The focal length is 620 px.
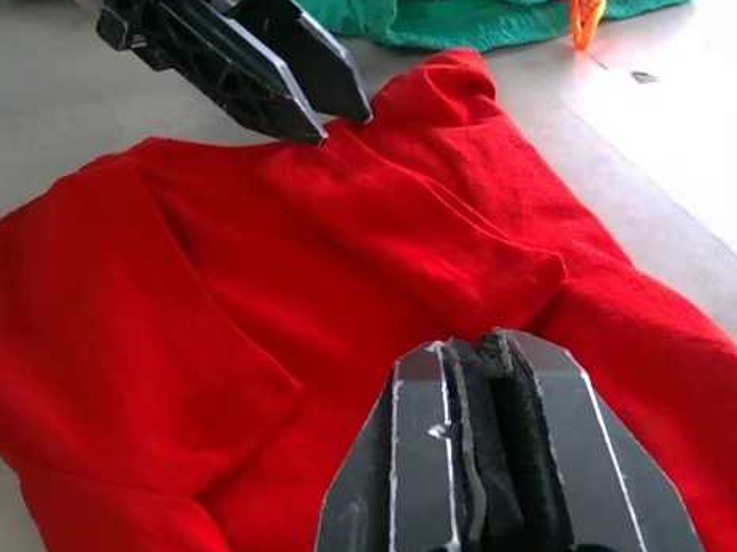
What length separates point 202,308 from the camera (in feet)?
0.680

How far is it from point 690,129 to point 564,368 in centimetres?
27.1

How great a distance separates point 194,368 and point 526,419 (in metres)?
0.146

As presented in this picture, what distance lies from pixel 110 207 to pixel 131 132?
0.175ft

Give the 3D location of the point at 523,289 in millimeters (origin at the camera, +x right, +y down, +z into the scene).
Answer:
(50, 5, 197)

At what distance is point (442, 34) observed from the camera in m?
0.332

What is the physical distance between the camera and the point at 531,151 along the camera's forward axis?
0.257 meters

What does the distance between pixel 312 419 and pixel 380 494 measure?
5.25 inches

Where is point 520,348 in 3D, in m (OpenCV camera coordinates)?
(0.020, 0.010, 0.080)

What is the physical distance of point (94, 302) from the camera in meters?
0.205

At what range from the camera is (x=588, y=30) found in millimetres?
331

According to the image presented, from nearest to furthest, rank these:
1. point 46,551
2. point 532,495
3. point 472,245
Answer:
point 532,495, point 46,551, point 472,245

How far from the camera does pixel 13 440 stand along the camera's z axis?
179mm

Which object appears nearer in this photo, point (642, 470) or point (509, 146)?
point (642, 470)

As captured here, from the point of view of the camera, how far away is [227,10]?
0.835 ft

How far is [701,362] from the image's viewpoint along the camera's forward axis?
6.83 inches

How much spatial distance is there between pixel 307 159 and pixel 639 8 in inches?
9.84

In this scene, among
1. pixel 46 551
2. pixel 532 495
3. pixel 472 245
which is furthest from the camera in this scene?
pixel 472 245

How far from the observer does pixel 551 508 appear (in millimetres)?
59

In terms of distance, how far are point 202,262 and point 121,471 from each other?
79mm

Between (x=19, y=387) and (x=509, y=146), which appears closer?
(x=19, y=387)

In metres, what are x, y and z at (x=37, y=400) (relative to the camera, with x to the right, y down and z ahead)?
(-0.096, 0.036, 0.186)
